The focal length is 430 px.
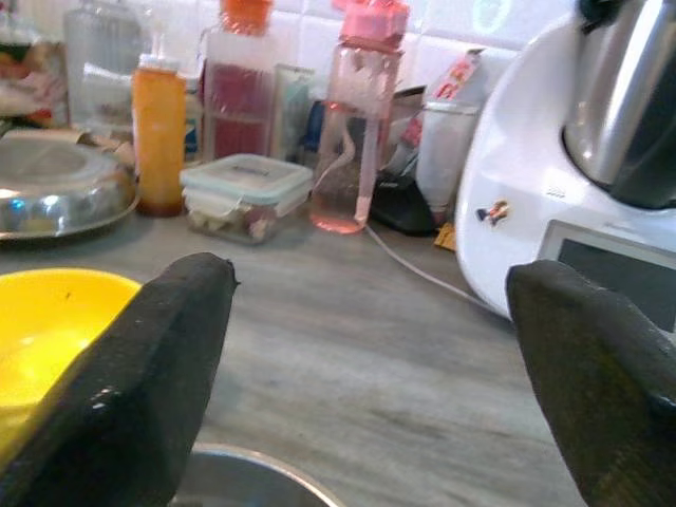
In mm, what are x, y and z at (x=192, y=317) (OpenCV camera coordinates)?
(-26, 12, 75)

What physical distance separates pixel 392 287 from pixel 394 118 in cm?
26.1

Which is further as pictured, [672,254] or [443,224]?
[443,224]

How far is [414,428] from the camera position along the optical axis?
0.26 m

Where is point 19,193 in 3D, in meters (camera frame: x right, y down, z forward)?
(-0.268, -0.046, 0.358)

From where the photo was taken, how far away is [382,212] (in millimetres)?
566

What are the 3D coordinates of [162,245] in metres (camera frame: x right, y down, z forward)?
(-0.174, -0.003, 0.421)

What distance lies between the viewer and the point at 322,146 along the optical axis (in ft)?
1.68

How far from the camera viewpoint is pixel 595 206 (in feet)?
1.25

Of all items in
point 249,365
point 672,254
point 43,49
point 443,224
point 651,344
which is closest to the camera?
point 651,344

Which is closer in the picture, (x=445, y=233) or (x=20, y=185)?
(x=20, y=185)

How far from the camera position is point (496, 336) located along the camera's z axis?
369 mm

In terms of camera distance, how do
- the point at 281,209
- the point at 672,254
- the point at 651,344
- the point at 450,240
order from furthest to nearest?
the point at 450,240, the point at 281,209, the point at 672,254, the point at 651,344

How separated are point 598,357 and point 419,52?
639 mm

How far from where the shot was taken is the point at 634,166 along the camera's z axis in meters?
0.35

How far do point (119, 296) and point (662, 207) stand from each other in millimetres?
426

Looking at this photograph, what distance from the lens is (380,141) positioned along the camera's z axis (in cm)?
50.8

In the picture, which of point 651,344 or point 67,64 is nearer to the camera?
point 651,344

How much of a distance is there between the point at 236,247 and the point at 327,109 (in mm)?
193

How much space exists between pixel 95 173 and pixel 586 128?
46.8 centimetres

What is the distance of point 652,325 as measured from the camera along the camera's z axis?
6.7cm

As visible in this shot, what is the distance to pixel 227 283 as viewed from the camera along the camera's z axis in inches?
3.79

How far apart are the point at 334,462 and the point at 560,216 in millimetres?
292
